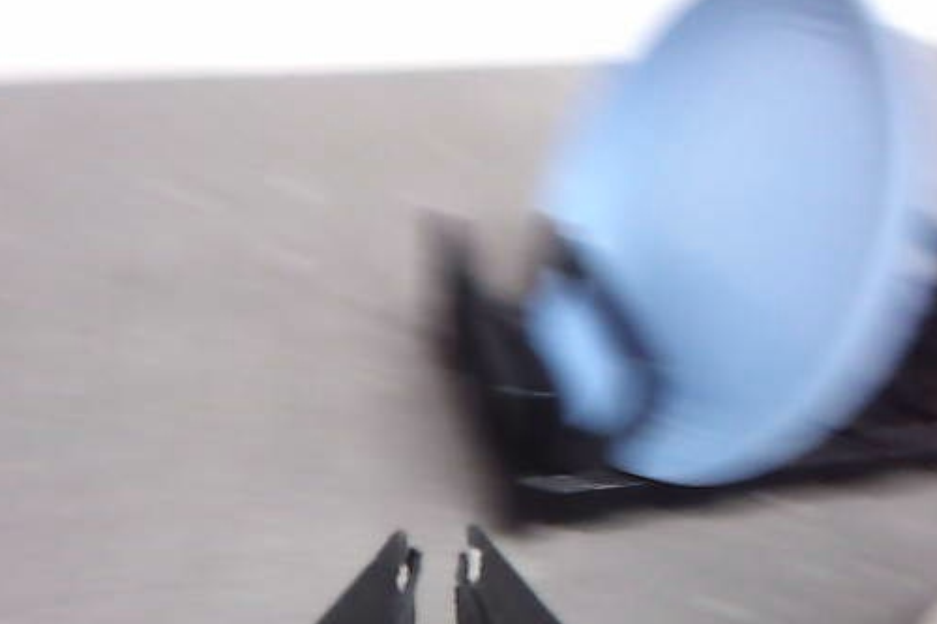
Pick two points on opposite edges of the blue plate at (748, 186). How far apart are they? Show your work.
Physical size ≈ 18.1 cm
Edge pixels: (598, 89), (885, 375)
Size in pixels = sqrt((885 - 598)^2 + (375 - 89)^2) = 405 px
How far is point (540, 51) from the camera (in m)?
0.732
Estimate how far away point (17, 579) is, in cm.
31.6
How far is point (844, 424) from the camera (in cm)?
36.7
